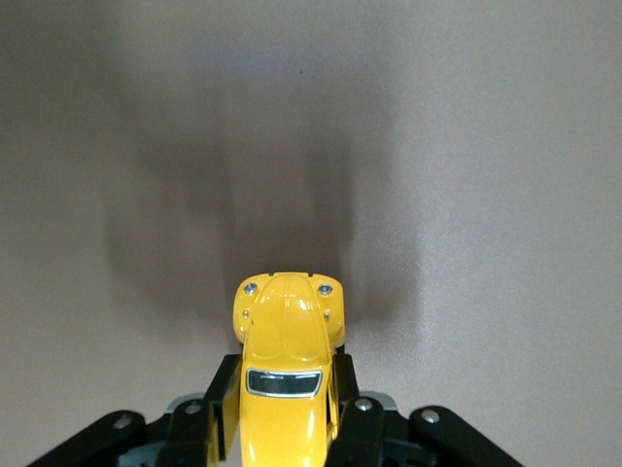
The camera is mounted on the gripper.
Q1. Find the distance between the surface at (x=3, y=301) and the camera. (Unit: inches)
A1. 7.1 in

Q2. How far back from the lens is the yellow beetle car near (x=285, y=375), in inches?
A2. 5.4 in

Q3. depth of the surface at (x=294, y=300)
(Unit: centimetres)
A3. 14.5 cm

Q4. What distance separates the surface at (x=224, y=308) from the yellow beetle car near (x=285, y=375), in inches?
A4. 2.0 in

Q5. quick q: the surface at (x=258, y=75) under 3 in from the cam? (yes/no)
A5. no

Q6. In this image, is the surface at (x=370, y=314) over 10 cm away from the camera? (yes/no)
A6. yes

